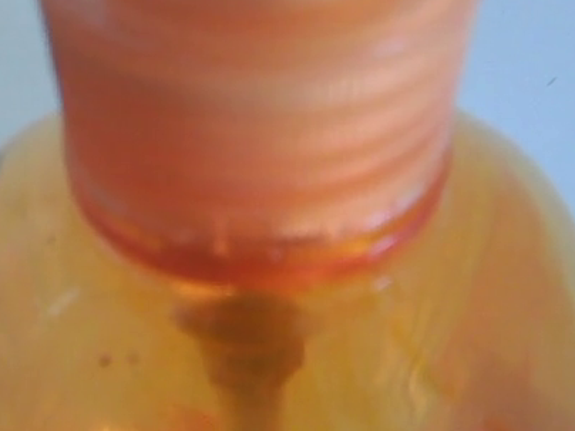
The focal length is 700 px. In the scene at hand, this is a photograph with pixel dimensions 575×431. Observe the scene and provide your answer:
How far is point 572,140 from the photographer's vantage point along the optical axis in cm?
37.3

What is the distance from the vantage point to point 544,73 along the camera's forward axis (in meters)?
0.36

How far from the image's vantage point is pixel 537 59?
0.36 meters

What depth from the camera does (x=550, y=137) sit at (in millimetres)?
377

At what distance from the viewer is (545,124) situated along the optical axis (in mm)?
375

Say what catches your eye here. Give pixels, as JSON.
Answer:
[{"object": "bottle", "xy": [261, 362]}]
